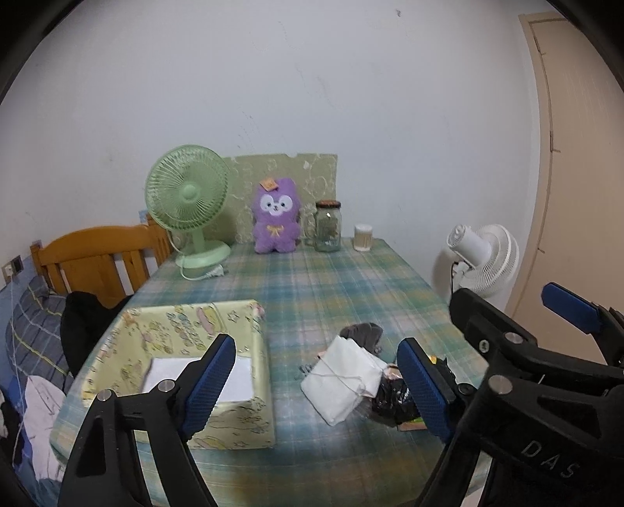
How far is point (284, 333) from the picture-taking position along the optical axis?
15.06 inches

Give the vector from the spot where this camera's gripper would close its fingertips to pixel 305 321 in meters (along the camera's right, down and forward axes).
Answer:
(-0.016, 0.050, 0.282)

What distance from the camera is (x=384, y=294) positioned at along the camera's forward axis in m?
0.488

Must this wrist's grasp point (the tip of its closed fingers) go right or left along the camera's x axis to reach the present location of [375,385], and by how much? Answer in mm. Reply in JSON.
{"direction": "right", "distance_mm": 62}

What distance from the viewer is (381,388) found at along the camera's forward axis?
0.747 feet

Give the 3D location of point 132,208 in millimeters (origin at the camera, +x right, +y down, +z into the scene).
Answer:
(-636, -224, 638)

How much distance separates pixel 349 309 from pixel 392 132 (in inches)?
23.67

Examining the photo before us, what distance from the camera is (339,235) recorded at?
2.258 ft

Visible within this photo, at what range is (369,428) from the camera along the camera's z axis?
229mm

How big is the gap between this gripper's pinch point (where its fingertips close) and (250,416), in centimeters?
10.4

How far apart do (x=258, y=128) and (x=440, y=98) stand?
649 millimetres

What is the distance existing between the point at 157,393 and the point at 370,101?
830 mm

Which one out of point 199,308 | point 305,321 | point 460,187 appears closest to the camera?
point 199,308

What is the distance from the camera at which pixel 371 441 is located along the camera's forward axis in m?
0.213

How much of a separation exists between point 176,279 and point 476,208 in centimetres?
110.2

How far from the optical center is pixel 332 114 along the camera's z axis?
617mm

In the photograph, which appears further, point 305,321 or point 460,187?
point 460,187

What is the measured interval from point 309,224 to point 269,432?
26.02 inches

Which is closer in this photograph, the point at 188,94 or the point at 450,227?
the point at 188,94

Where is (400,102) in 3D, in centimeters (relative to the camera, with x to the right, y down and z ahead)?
(28.5, -56.2, 60.8)

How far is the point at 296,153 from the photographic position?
2.186 feet

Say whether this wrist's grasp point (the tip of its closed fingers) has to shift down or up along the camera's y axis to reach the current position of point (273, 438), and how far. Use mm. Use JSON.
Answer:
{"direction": "down", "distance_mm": 133}

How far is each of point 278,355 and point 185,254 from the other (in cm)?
46.6

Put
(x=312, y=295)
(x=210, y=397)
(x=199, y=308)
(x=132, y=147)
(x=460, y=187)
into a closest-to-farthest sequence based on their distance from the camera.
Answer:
(x=210, y=397) → (x=199, y=308) → (x=312, y=295) → (x=132, y=147) → (x=460, y=187)

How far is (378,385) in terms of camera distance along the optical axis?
22.3cm

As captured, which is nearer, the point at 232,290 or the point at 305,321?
the point at 305,321

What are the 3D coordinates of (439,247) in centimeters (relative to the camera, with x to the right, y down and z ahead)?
(50.4, -10.0, 87.4)
